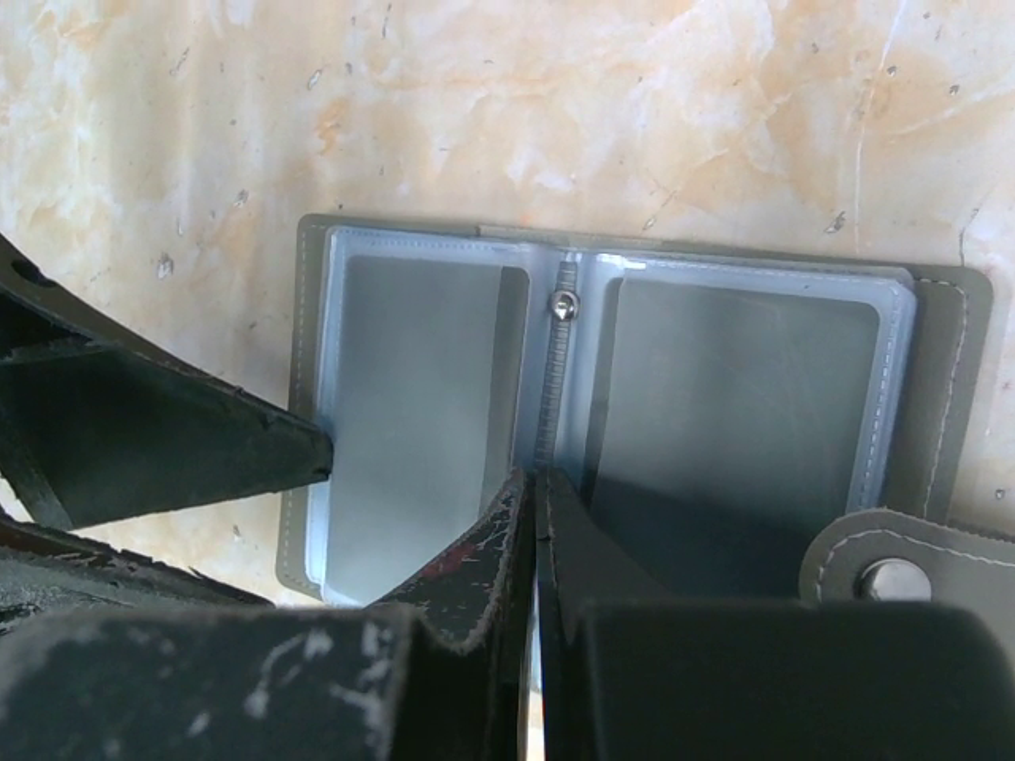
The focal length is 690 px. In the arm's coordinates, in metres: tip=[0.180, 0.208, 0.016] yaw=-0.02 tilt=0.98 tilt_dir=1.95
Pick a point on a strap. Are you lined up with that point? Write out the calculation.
Strap: at (985, 566)
Spot straight below the gripper: (556, 476)
Offset right in the picture ≈ 0.082 m
Offset up in the picture ≈ -0.007 m
Picture right, in the arm's axes = (cos(yaw), sin(yaw)) = (cos(-0.02), sin(-0.02)) = (1.000, -0.020)
Picture up, in the arm's axes = (-sin(yaw), cos(yaw)) = (0.020, 1.000)
Move = offset right × picture right + offset up × picture up = 0.082 × (1.000, -0.020) + (-0.007) × (0.020, 1.000) = (0.082, -0.009) m
Goal = tip + move = (0.180, 0.208) + (0.082, -0.009) = (0.262, 0.199) m
Length of the move = √(0.082² + (-0.009)²) = 0.082 m
Lined up (within 0.02 m)? 0.082 ≥ 0.02, so no
